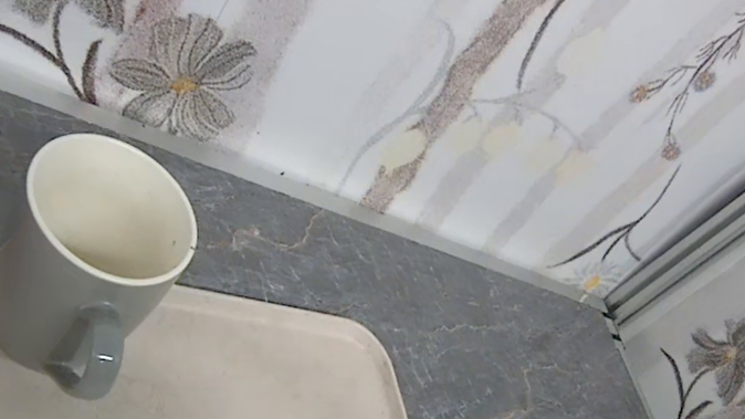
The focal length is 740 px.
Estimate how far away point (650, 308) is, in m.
0.86
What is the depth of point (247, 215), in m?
0.55
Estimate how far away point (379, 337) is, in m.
0.56
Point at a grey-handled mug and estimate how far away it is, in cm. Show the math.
Pixel: (52, 317)
Edge pixels: (19, 362), (145, 153)
Apparent size = √((145 - 19)² + (362 - 153)²) = 244 px
True size ≈ 11.2 cm
Depth = focal length · true size / apparent size = 740 · 11.2 / 244 = 34.0 cm
